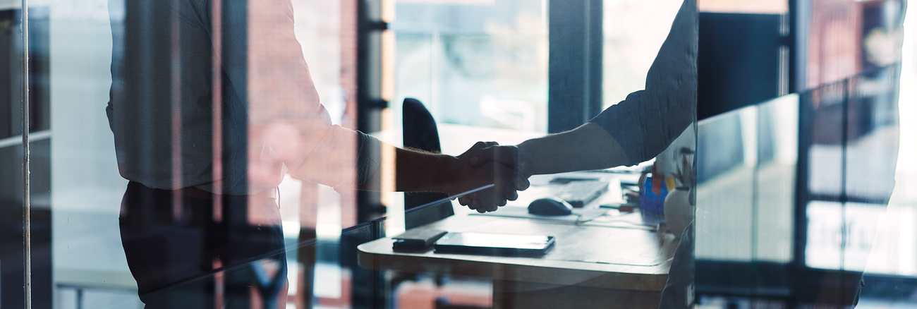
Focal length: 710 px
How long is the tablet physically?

0.25 m.

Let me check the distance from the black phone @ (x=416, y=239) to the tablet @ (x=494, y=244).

0.18 m.

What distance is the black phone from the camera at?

1.57 m.

